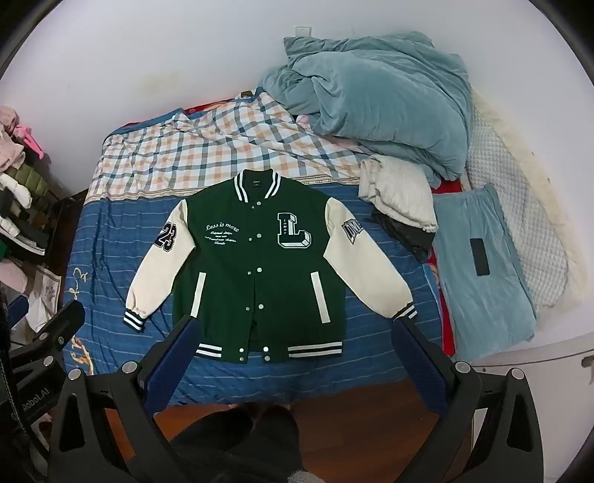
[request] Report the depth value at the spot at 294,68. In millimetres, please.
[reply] 872
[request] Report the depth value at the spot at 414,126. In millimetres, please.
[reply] 649
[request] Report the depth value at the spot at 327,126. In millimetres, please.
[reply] 792
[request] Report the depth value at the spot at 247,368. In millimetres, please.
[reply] 574
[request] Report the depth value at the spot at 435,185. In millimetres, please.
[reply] 872
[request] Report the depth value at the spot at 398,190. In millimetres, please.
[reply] 709
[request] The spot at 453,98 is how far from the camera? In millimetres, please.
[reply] 633
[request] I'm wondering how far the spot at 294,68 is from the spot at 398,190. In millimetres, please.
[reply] 798
